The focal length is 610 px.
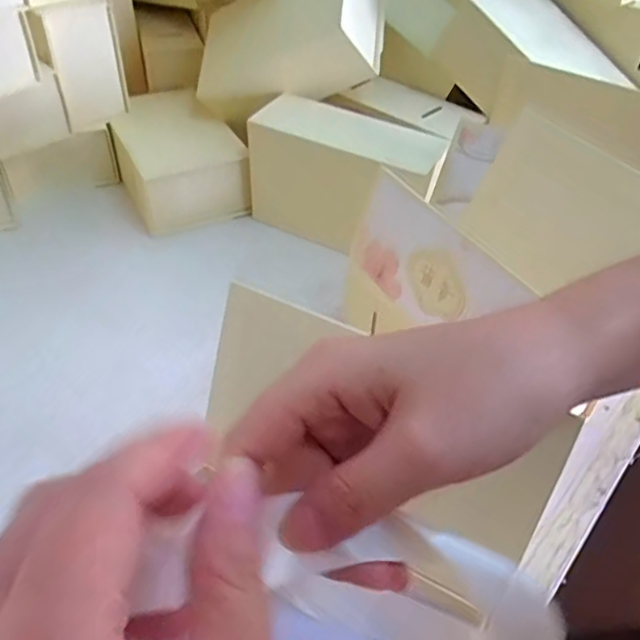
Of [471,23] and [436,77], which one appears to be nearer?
[471,23]

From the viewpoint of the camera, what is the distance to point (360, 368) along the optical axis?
0.17 meters

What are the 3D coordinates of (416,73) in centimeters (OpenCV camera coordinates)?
(8.8, -22.5, 55.1)

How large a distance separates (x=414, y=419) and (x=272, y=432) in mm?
42

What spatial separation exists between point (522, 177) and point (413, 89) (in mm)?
181

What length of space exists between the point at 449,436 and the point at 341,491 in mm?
35

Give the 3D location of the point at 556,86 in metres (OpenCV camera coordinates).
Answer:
(0.182, -0.179, 0.465)

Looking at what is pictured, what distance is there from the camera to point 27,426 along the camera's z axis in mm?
408

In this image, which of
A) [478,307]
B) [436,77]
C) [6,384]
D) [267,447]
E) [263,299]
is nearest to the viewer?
[267,447]

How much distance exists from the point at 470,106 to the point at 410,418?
426 mm

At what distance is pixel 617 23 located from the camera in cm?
50.6

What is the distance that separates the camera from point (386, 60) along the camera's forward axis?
1.855ft

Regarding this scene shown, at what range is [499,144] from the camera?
17.60 inches

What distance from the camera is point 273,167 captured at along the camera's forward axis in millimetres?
524

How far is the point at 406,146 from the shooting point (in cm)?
47.4

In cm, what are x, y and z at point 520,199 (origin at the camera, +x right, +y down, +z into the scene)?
(14.4, -8.6, 43.5)

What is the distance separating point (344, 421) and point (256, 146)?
1.274 ft

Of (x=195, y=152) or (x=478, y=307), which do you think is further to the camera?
(x=195, y=152)

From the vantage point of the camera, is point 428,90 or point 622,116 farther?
point 428,90

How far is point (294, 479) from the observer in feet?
0.62

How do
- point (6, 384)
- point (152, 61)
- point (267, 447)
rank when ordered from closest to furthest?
1. point (267, 447)
2. point (6, 384)
3. point (152, 61)

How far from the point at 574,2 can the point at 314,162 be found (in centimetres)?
26.6

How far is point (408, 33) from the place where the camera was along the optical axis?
1.764 ft
